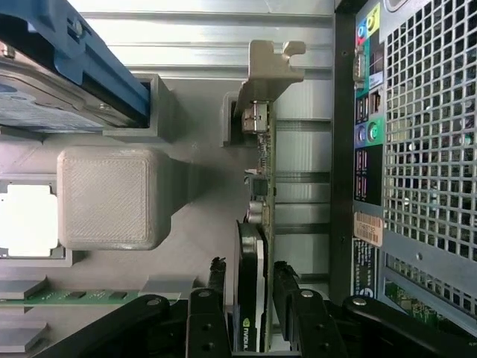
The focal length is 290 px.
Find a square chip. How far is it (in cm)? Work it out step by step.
Position in the image: (26, 221)
Edge pixels: (29, 185), (29, 257)
Apparent size = 257 − 185 = 72 px
True size ≈ 5.0 cm
Depth = focal length × true size / apparent size = 290 × 5.0 / 72 = 20.1 cm
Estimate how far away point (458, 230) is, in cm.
11.5
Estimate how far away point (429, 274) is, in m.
0.131
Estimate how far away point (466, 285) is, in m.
0.110
